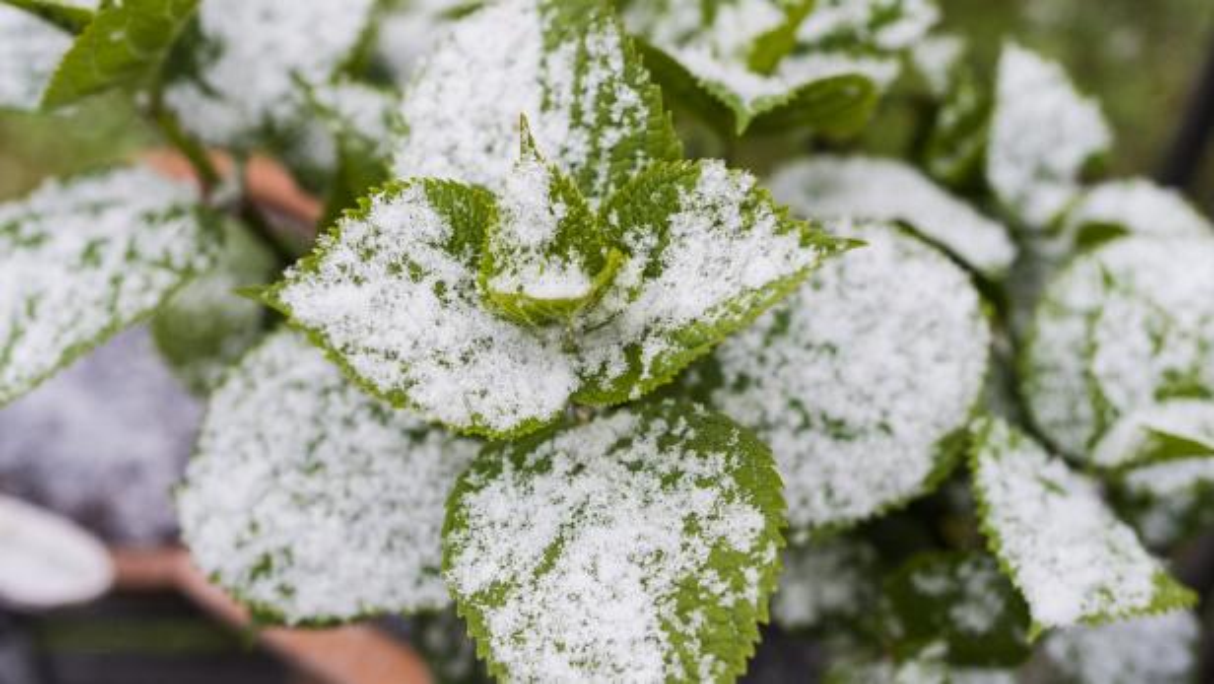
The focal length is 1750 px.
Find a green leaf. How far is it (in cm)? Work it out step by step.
Location: (426, 314)
Edge pixels: (332, 231), (548, 420)
Size in the image = sqrt((548 - 332)^2 + (420 - 231)^2) = 287 px
Physical size ≈ 6.0 cm
Depth = focal length * physical size / size in the image = 1750 * 6.0 / 287 = 36.6 cm
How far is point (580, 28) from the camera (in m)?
0.394
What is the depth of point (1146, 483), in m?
0.453
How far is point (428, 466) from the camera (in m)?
0.420
